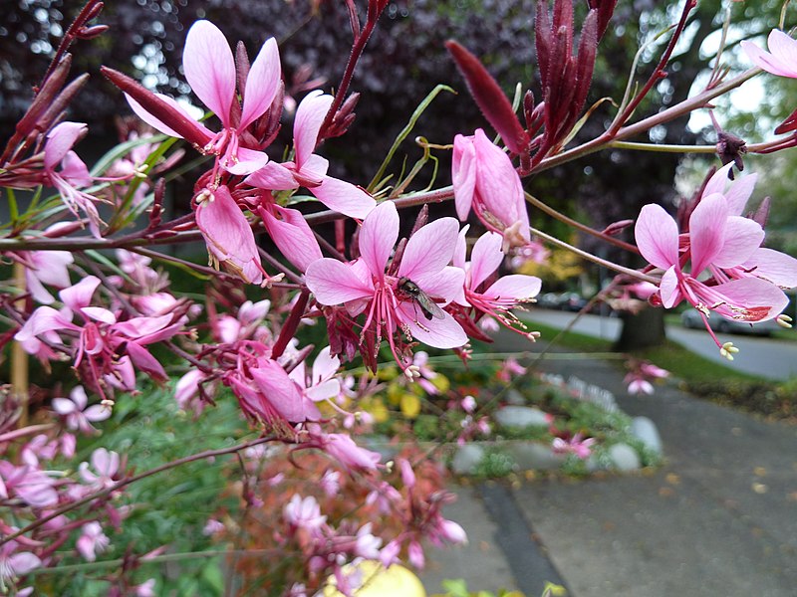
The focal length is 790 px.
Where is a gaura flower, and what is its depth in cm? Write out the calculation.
Pixel: (393, 287)
Endpoints: (321, 259), (466, 336)
Size in the image = sqrt((466 - 321)**2 + (336 - 259)**2) = 164 px
Real size ~ 3.1 cm
Distance = focal length * real size / size in the image = 790 * 3.1 / 164 = 14.9 cm
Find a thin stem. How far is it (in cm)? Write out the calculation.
Pixel: (595, 258)
Endpoints: (529, 229), (658, 284)
Size in the image = sqrt((658 - 529)**2 + (284 - 229)**2) = 140 px
Real size ~ 2.7 cm
Distance = focal length * real size / size in the image = 790 * 2.7 / 140 = 15.2 cm
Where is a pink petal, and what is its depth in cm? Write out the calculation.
Pixel: (499, 184)
Endpoints: (476, 129), (527, 239)
Size in the image = sqrt((527 - 476)**2 + (239 - 129)**2) = 121 px
Real size ~ 2.1 cm
Distance = focal length * real size / size in the image = 790 * 2.1 / 121 = 13.7 cm
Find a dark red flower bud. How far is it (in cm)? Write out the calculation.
Pixel: (490, 99)
Endpoints: (451, 40), (525, 151)
Size in the image = sqrt((525 - 451)**2 + (151 - 40)**2) = 133 px
Real size ~ 2.3 cm
Distance = focal length * real size / size in the image = 790 * 2.3 / 133 = 13.7 cm
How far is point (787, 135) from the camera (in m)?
0.150
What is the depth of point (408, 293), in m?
0.148
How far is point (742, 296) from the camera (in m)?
0.151
